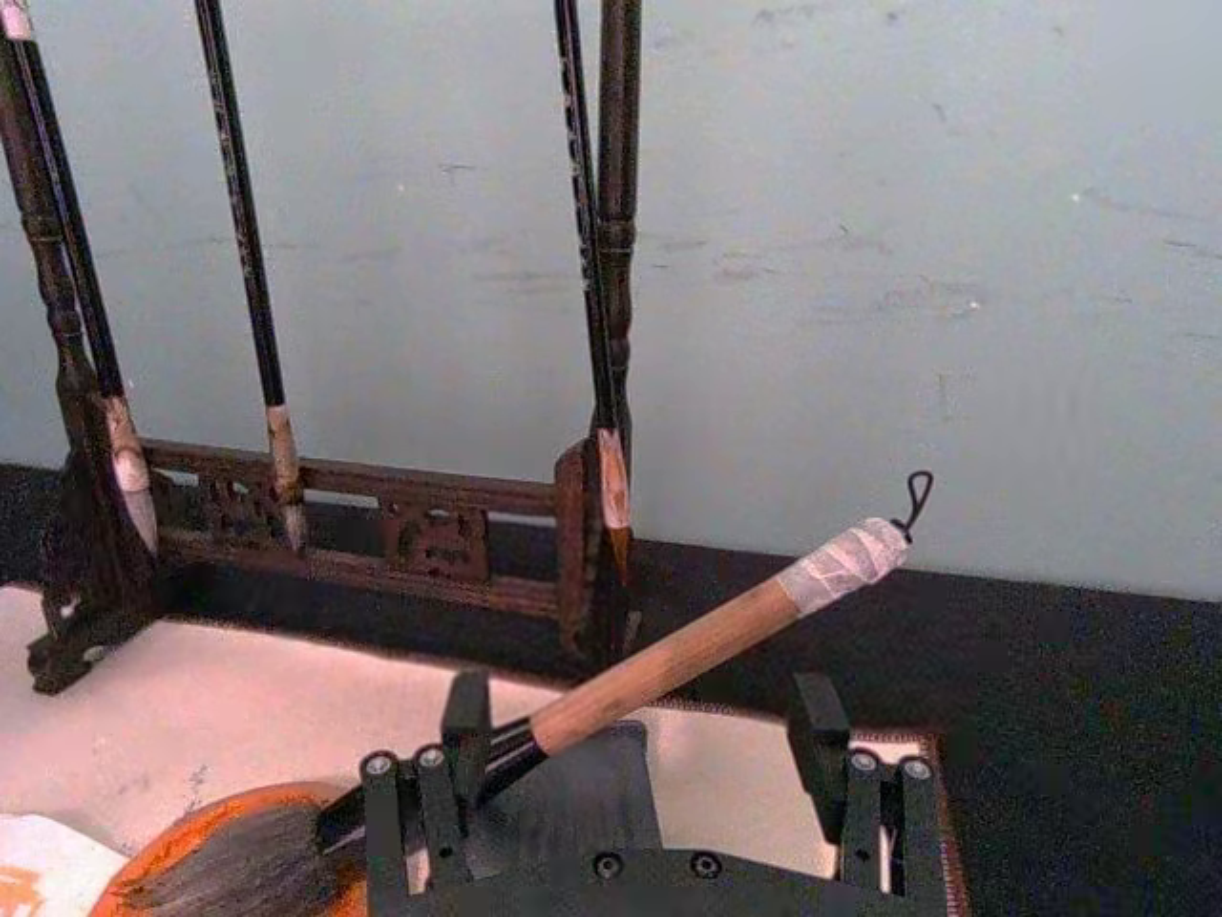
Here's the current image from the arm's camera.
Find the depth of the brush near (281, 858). 22.1 centimeters
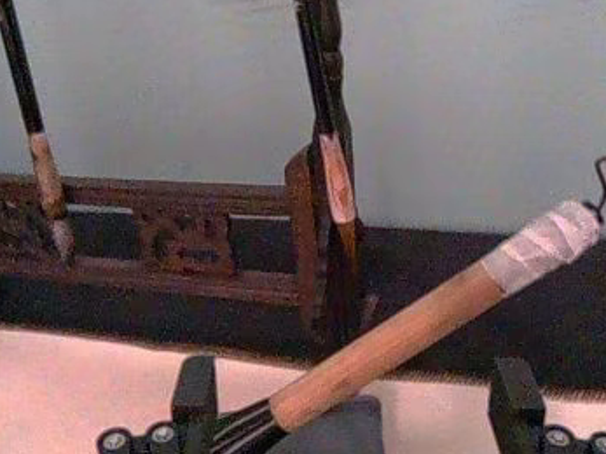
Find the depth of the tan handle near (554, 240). 19.6 centimeters
